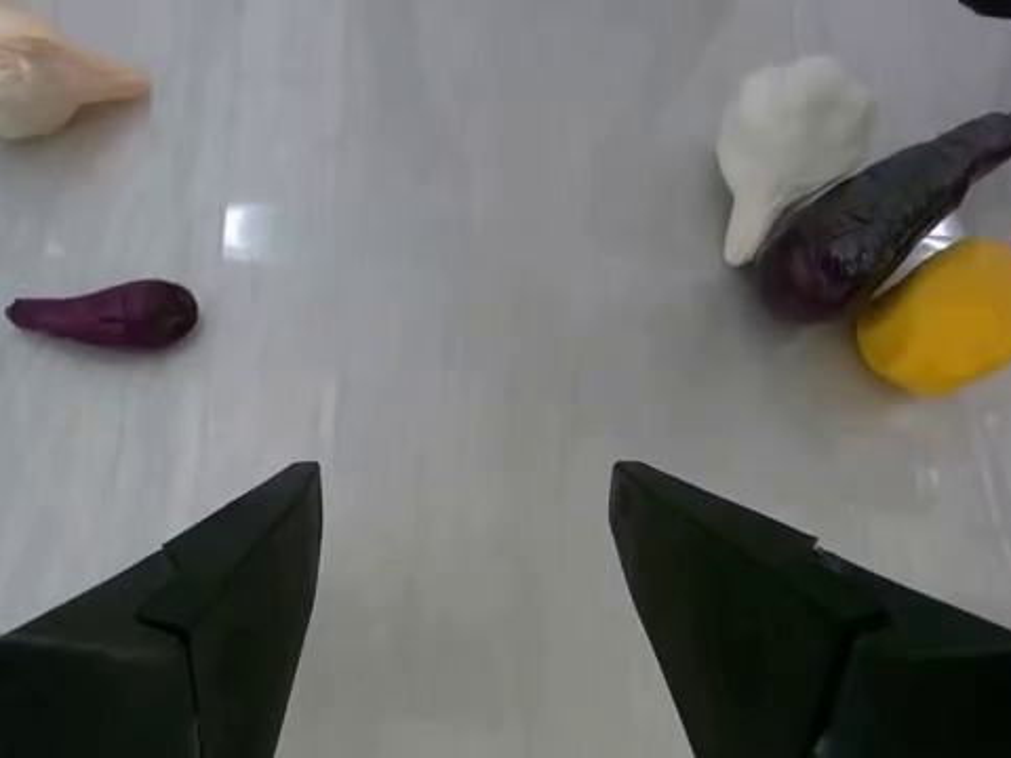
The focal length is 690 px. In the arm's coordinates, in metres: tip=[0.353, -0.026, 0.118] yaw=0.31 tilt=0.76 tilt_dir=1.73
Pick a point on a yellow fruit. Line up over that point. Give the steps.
Yellow fruit: pixel (961, 318)
Spot straight below the gripper: (387, 590)
Gap right in the picture ≈ 0.189 m
Gap up in the picture ≈ 0.085 m
Picture right, in the arm's axes = (cos(yaw), sin(yaw)) = (cos(0.31), sin(0.31)) = (0.952, 0.305)
Picture up, in the arm's axes = (-sin(yaw), cos(yaw)) = (-0.305, 0.952)
Move = gap right × picture right + gap up × picture up = 0.189 × (0.952, 0.305) + 0.085 × (-0.305, 0.952) = (0.154, 0.139) m
New position = tip + move = (0.353, -0.026) + (0.154, 0.139) = (0.507, 0.113) m
Length of the move = √(0.154² + 0.139²) = 0.207 m
Already lined up (within 0.02 m)? 0.207 ≥ 0.02, so no
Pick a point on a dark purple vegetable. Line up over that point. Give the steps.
Dark purple vegetable: pixel (137, 314)
Spot straight below the gripper: (387, 590)
Gap right in the picture ≈ -0.085 m
Gap up in the picture ≈ 0.083 m
Picture right, in the arm's axes = (cos(yaw), sin(yaw)) = (cos(0.31), sin(0.31)) = (0.952, 0.305)
Picture up, in the arm's axes = (-sin(yaw), cos(yaw)) = (-0.305, 0.952)
Move = gap right × picture right + gap up × picture up = -0.085 × (0.952, 0.305) + 0.083 × (-0.305, 0.952) = (-0.106, 0.053) m
New position = tip + move = (0.353, -0.026) + (-0.106, 0.053) = (0.247, 0.027) m
Length of the move = √((-0.106)² + 0.053²) = 0.119 m
Already lined up (within 0.02 m)? 0.119 ≥ 0.02, so no
